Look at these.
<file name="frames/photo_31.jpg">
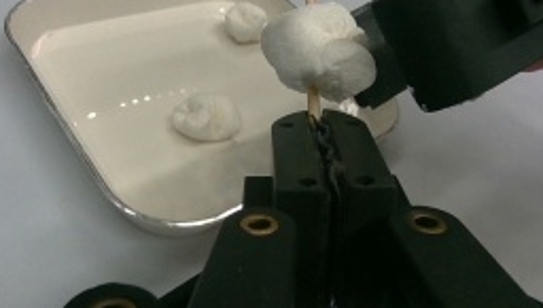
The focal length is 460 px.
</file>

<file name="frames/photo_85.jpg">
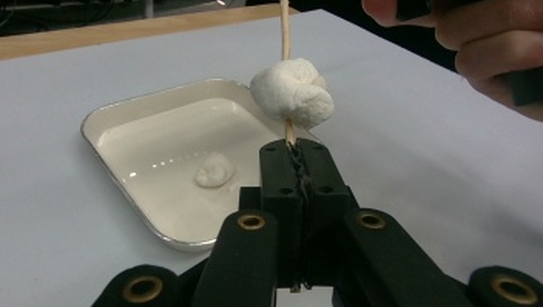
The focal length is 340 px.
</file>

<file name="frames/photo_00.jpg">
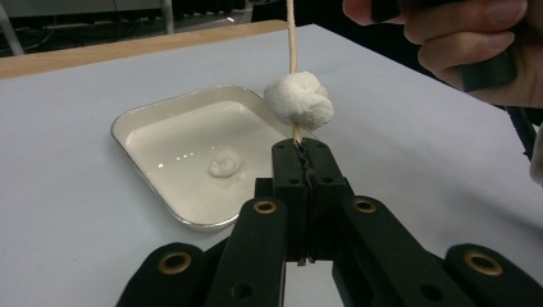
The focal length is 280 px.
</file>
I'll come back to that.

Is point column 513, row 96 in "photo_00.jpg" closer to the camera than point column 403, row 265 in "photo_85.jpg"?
no

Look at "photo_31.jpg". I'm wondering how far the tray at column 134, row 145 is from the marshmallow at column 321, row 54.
~11.8 cm

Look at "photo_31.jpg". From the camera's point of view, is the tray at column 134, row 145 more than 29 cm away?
no

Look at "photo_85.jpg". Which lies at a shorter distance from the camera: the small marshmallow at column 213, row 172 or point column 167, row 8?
the small marshmallow at column 213, row 172

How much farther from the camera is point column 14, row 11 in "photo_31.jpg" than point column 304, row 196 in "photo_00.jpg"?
12.7 cm

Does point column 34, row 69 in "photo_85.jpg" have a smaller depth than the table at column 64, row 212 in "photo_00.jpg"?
no

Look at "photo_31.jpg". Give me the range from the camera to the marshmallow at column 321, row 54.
~10.1 cm

